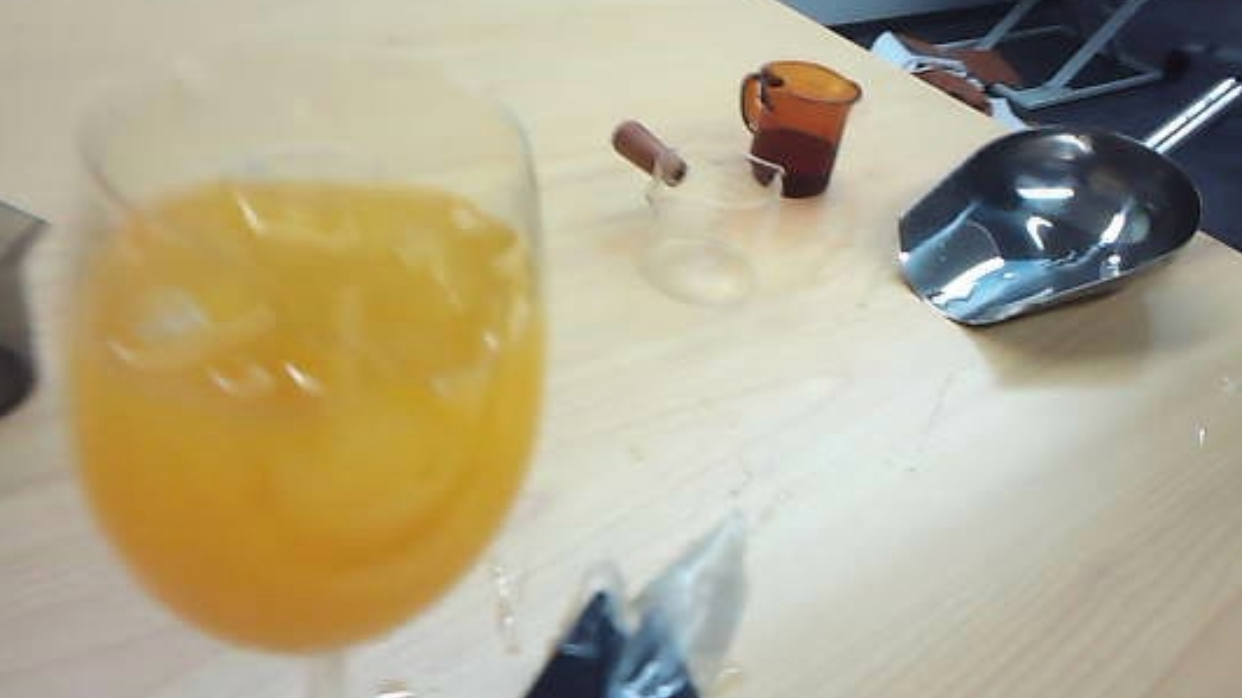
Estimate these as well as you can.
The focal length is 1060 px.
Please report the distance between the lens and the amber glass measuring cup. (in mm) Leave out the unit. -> 574
